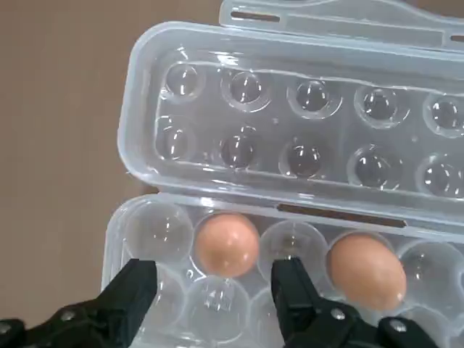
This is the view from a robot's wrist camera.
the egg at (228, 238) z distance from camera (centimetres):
18
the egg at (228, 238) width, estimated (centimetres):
4
